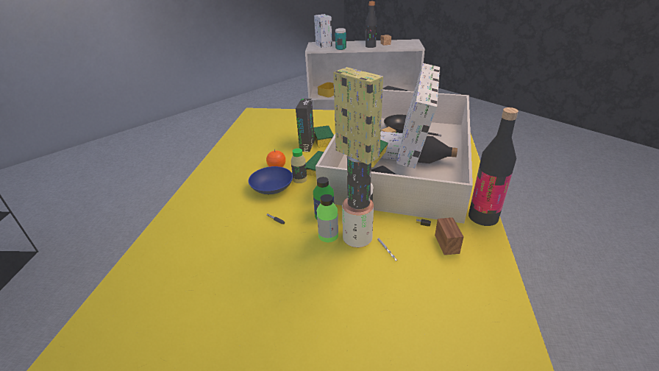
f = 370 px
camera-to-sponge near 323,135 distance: 132.1 centimetres
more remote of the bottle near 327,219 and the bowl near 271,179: the bowl
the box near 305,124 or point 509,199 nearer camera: the box near 305,124
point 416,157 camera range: 101.8 centimetres
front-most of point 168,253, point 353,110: point 353,110
